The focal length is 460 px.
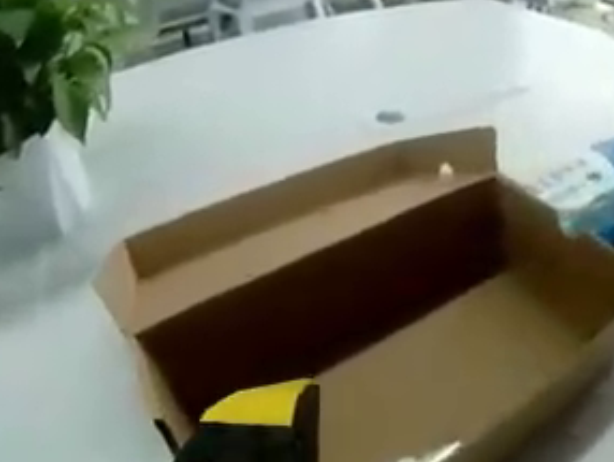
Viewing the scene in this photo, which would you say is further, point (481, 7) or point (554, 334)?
point (481, 7)

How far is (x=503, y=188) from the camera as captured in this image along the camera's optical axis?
12.64 inches

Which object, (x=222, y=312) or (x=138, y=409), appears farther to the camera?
(x=138, y=409)

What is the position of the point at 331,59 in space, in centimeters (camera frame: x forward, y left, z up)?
(82.2, -3.3, 32.0)

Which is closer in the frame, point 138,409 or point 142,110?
point 138,409

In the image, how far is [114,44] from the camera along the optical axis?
19.56 inches

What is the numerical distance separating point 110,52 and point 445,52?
610mm

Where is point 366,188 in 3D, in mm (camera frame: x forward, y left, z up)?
(464, -60, 44)

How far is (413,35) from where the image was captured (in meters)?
0.895

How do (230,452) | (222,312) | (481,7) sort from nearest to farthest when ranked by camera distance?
(230,452) < (222,312) < (481,7)

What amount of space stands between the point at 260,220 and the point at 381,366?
0.604 feet

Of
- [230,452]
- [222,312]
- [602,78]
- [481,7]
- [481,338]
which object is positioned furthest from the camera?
[481,7]

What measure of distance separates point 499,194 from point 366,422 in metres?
0.197

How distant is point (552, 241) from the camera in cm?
29.4

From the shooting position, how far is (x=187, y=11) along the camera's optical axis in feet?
9.202

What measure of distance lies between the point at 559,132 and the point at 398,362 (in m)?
0.410

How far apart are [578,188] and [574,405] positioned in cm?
18.3

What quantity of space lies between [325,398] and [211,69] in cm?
73.3

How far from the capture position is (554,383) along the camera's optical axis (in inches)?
8.14

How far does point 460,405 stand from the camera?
28.0 cm

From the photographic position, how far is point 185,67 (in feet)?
2.969

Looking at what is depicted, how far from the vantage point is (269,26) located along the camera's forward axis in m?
2.169

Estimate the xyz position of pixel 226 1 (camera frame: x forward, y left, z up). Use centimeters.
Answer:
(246.7, 57.5, 130.9)
